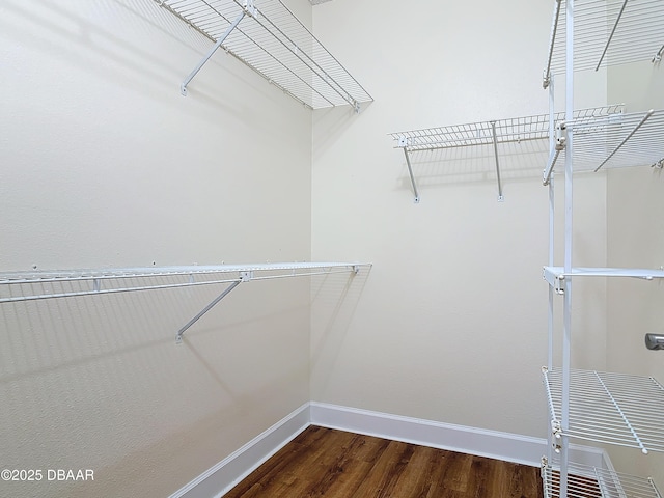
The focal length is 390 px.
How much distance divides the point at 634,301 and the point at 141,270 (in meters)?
1.80

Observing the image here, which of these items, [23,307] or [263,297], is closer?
[23,307]

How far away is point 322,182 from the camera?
8.38ft

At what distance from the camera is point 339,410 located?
2.45 meters

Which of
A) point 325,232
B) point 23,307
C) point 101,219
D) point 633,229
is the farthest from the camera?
point 325,232

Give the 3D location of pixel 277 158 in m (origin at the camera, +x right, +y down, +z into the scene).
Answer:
(-0.31, -0.52, 2.21)

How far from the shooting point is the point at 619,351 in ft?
5.51

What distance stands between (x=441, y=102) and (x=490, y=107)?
271 mm

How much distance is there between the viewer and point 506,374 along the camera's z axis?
208 cm

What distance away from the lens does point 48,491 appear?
3.64ft

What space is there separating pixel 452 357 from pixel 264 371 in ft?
3.47

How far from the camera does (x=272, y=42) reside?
7.06 ft

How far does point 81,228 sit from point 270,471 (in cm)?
147

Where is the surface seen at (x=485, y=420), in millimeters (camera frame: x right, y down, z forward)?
(838, 941, 2113)

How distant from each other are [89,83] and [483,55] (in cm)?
193

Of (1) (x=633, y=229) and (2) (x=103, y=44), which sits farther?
(1) (x=633, y=229)

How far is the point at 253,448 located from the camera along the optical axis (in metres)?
1.96

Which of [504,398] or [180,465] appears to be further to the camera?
[504,398]

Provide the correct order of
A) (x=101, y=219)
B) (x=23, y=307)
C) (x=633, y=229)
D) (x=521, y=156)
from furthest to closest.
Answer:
(x=521, y=156)
(x=633, y=229)
(x=101, y=219)
(x=23, y=307)

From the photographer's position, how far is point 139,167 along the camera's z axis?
1.39 meters

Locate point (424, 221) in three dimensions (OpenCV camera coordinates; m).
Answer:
(0.55, -0.16, 2.27)

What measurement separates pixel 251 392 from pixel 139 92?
1.45m

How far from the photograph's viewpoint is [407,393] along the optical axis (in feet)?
7.52
